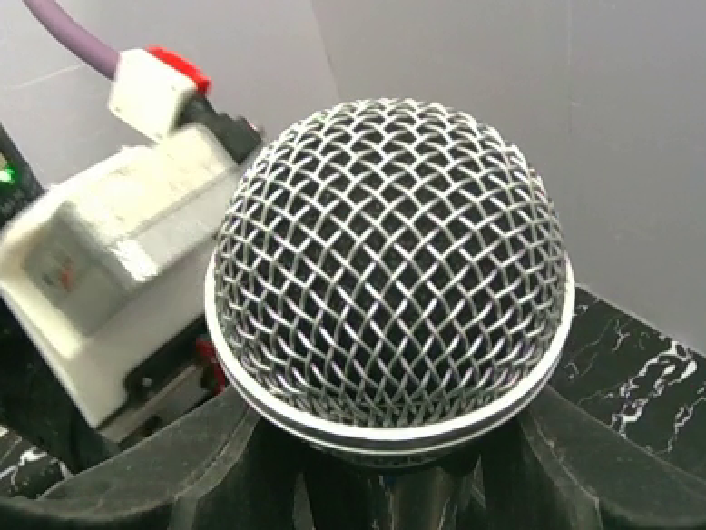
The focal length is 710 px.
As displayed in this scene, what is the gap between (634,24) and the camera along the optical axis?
1.833 ft

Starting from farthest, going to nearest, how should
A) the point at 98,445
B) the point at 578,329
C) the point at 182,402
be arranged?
the point at 578,329
the point at 98,445
the point at 182,402

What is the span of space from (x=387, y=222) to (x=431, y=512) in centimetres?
6.0

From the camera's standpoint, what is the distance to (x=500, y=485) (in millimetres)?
111

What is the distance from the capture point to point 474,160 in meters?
0.091

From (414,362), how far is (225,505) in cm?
2.6

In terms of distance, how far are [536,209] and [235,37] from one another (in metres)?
0.857

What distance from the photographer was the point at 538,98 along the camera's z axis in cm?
69.9

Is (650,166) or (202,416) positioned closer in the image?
(202,416)

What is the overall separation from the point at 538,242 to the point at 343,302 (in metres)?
0.026

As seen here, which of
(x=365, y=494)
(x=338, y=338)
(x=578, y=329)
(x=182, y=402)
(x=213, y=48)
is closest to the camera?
(x=338, y=338)

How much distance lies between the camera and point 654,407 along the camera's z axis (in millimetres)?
670

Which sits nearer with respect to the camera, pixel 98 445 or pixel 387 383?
pixel 387 383

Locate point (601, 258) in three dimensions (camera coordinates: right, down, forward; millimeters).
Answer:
(269, -7, 754)

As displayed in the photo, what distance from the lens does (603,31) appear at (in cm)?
58.7

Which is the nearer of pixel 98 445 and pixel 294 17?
pixel 98 445

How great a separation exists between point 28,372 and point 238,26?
2.365 ft

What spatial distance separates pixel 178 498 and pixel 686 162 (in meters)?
0.614

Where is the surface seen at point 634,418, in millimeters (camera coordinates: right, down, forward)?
(271, 148, 668)

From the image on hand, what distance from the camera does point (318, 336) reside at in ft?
0.287

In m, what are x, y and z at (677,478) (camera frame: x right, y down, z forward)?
(0.036, 0.024, 0.076)

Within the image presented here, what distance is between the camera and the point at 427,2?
2.470 ft

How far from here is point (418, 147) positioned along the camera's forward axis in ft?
0.298
